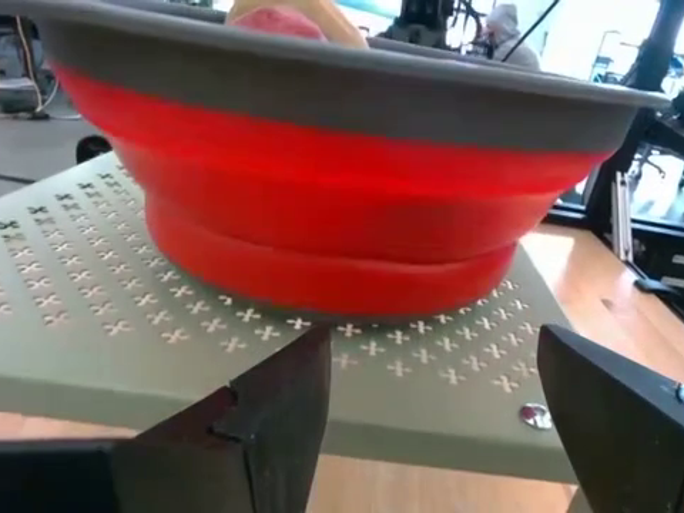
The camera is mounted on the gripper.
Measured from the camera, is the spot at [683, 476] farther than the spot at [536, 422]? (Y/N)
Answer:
N
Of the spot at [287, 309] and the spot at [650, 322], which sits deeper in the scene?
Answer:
the spot at [650, 322]
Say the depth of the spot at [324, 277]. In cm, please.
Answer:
12.7 centimeters
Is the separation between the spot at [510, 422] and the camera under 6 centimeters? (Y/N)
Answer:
N
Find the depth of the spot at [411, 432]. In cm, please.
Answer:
11.3 centimeters
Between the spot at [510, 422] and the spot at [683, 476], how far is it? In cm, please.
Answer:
6.5 centimeters
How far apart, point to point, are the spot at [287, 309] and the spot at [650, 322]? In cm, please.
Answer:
50.8 centimeters
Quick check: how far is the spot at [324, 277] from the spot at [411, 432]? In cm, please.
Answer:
4.6 centimeters
